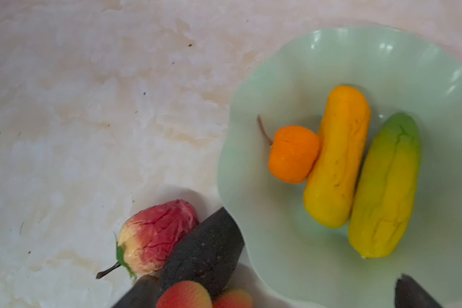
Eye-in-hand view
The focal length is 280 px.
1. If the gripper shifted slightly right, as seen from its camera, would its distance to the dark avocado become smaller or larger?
larger
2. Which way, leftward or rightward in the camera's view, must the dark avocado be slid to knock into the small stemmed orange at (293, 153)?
rightward
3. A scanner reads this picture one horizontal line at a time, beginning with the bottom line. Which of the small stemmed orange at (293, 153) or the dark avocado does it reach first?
the dark avocado
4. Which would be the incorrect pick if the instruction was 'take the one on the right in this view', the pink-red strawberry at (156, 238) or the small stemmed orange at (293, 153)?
the pink-red strawberry
